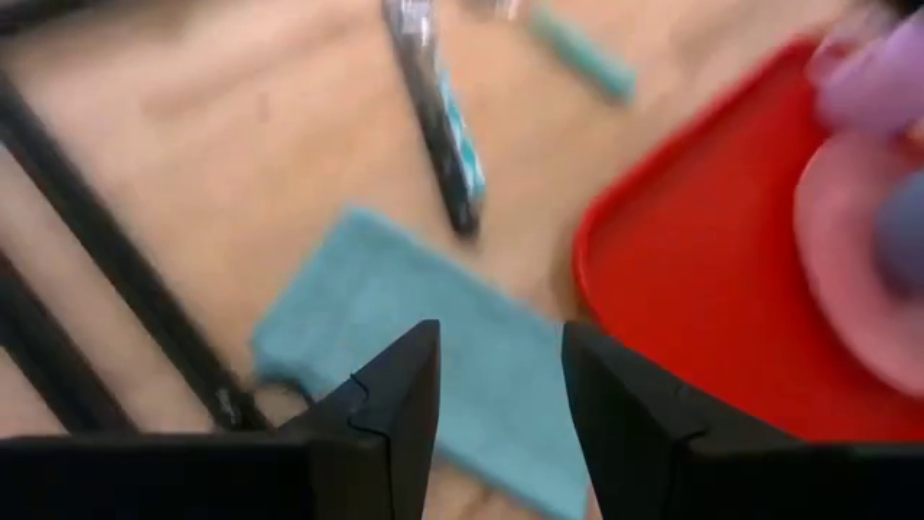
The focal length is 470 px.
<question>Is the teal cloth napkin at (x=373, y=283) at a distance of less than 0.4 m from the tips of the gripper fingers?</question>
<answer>Yes.</answer>
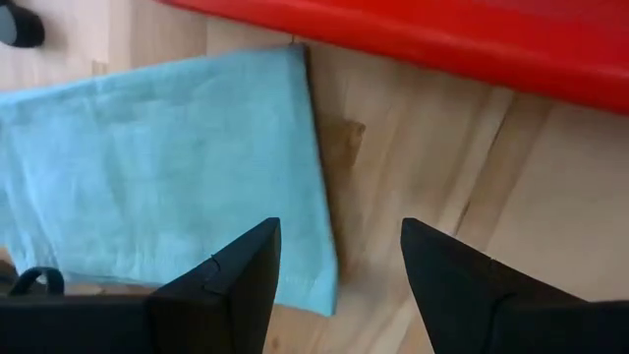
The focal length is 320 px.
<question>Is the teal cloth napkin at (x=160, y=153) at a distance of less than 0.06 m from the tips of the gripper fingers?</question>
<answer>No.</answer>
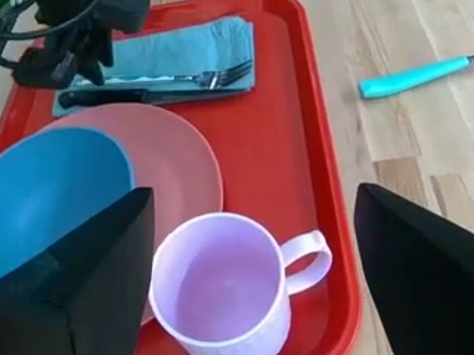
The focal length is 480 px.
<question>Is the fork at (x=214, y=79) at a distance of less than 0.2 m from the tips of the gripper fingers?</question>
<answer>No.</answer>
